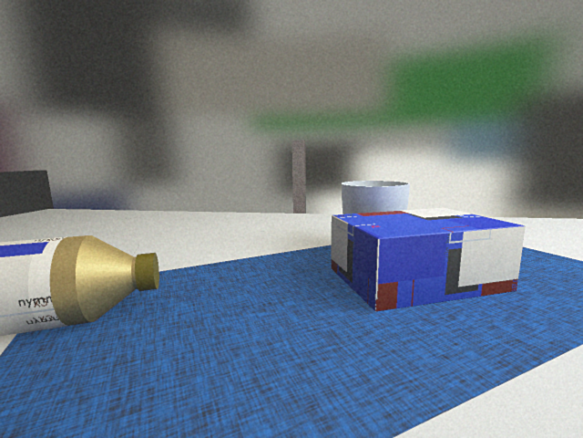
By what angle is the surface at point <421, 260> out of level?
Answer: 90 degrees
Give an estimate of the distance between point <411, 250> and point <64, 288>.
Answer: 25 centimetres
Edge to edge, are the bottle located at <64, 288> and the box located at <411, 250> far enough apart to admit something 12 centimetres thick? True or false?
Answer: true
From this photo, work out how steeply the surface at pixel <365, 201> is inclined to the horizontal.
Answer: 87 degrees
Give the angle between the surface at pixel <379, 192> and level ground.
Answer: 89 degrees
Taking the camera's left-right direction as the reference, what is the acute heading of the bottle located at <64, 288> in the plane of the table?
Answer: 17 degrees
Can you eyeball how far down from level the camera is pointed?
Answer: 12 degrees
